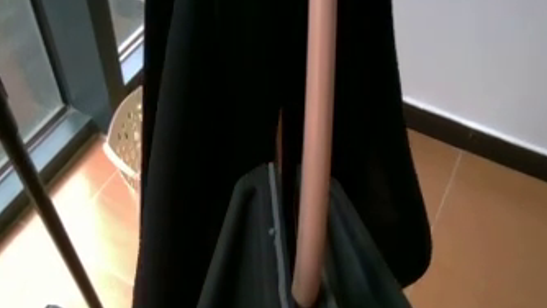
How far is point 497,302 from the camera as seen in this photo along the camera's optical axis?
1289 mm

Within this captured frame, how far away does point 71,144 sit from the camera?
1.44m

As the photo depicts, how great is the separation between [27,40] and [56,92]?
0.20m

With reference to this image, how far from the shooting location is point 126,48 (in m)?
1.60

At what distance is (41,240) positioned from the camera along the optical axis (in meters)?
1.30

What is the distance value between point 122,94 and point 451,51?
87.1 centimetres

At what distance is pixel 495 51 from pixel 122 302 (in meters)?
1.10

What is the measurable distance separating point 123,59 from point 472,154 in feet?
3.50

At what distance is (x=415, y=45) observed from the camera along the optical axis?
58.10 inches

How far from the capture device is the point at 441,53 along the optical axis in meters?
1.45

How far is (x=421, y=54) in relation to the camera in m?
1.49

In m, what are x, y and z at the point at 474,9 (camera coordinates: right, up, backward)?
(0.479, 0.345, -1.332)

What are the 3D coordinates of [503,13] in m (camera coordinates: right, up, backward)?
(0.540, 0.327, -1.308)

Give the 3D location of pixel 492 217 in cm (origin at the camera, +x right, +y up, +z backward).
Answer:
(59.4, -17.4, -145.9)

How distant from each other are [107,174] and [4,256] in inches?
13.50

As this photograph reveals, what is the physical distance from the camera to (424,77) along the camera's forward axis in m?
1.52

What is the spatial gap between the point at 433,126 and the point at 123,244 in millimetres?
960

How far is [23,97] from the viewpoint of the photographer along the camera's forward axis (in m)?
1.32
